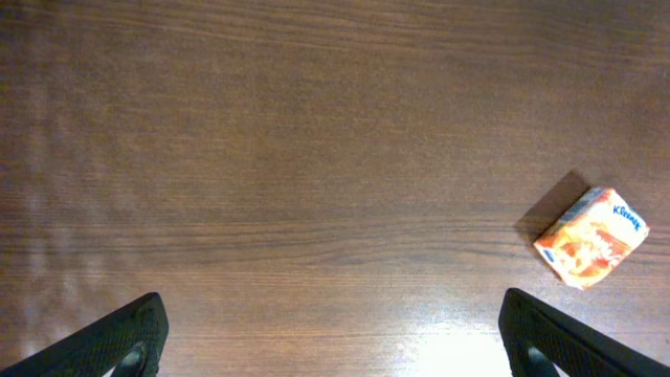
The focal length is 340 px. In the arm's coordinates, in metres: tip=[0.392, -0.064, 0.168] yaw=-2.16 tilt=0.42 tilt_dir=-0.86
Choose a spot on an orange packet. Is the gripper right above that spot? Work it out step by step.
Orange packet: at (599, 230)
Going straight down, the gripper lands at: (308, 219)
Error right in the image ≈ 0.236 m
Error up in the image ≈ -0.007 m
Image right, in the arm's axes = (cos(yaw), sin(yaw)) = (cos(-2.16), sin(-2.16)) = (-0.556, -0.831)
Image up, in the arm's axes = (-sin(yaw), cos(yaw)) = (0.831, -0.556)
Move = error right · image right + error up · image up = 0.236 · (-0.556, -0.831) + (-0.007) · (0.831, -0.556) = (-0.137, -0.192) m
Goal = tip + move = (0.392, -0.064) + (-0.137, -0.192) = (0.255, -0.256) m
Length of the move = √((-0.137)² + (-0.192)²) = 0.236 m
Lined up (within 0.02 m)? 0.236 ≥ 0.02, so no
